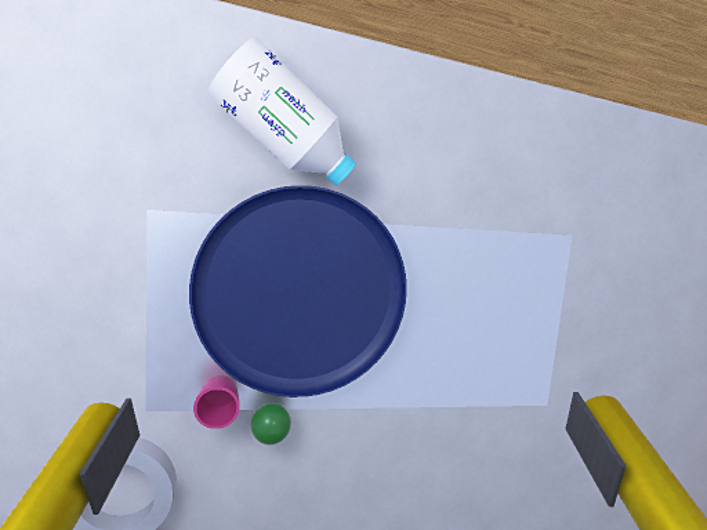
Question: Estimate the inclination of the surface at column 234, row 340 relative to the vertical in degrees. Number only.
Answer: 90

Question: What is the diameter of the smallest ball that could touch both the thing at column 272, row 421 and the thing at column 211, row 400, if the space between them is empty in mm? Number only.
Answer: 19

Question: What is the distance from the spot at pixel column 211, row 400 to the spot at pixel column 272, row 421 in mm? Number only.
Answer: 74

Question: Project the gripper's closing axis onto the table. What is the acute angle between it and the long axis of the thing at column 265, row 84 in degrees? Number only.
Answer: 43

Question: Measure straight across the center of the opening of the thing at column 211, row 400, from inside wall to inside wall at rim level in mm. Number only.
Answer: 39

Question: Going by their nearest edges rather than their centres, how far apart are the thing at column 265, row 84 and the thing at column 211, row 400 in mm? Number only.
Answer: 225

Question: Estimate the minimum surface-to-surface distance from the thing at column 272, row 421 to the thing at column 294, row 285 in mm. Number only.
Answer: 10

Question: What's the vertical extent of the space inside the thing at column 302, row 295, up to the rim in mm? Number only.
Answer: 15

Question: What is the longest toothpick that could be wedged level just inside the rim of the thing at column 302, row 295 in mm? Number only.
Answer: 220

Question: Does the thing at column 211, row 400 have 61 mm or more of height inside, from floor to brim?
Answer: No.

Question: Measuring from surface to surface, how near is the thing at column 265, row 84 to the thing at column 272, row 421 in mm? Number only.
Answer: 240

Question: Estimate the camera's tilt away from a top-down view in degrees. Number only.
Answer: 15

